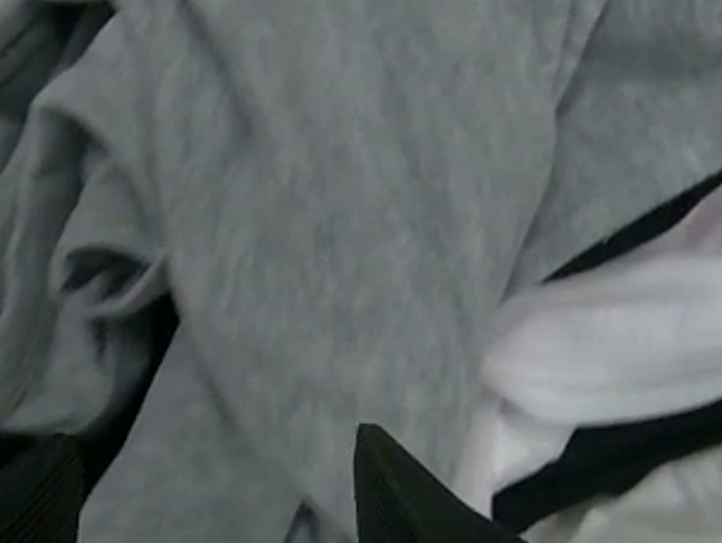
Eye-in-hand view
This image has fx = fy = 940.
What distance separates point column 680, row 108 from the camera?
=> 19 centimetres.
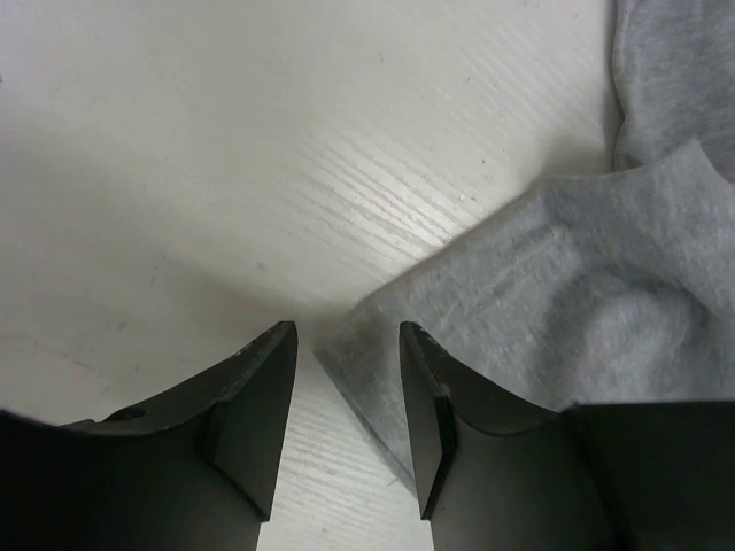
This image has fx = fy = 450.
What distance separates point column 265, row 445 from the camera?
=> 12 centimetres.
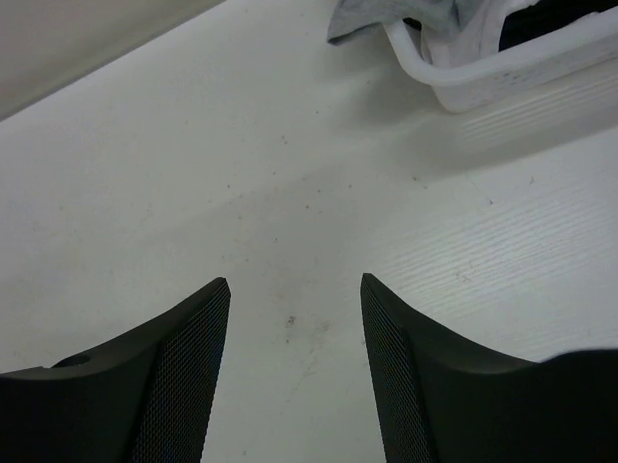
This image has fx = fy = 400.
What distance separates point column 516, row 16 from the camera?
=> 32 centimetres.
